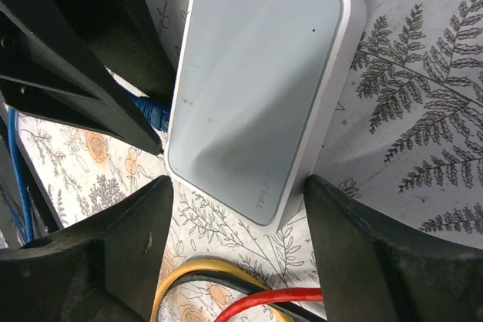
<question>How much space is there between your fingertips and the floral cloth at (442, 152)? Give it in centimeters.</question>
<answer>8.1</answer>
